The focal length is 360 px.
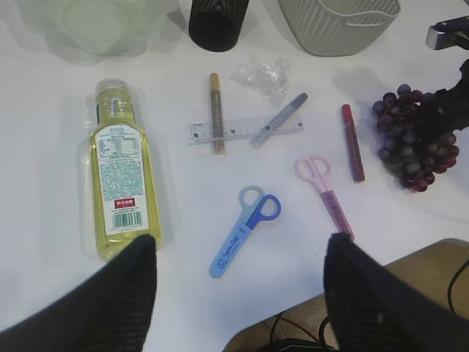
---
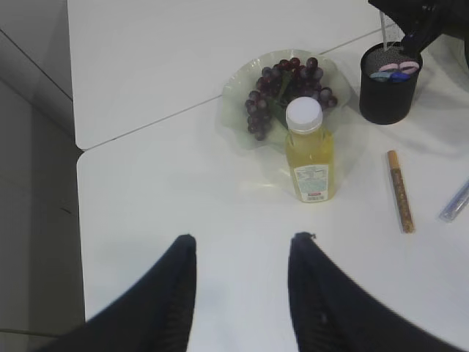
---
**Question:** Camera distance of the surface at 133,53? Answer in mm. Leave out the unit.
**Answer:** 846

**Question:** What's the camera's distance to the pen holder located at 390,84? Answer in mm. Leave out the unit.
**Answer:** 510

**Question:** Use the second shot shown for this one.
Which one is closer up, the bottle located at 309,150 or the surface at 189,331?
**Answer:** surface at 189,331

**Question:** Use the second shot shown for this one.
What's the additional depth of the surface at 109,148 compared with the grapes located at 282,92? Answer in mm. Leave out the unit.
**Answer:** 118

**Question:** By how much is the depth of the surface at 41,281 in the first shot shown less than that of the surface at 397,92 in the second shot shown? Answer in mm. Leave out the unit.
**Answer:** 175

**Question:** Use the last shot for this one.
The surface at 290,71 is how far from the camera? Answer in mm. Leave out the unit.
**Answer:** 619

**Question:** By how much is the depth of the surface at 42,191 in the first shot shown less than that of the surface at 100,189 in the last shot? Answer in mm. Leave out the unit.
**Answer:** 291

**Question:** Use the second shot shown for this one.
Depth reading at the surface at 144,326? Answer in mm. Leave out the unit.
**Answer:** 69

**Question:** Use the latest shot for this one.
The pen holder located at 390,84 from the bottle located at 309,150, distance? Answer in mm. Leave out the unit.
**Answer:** 174

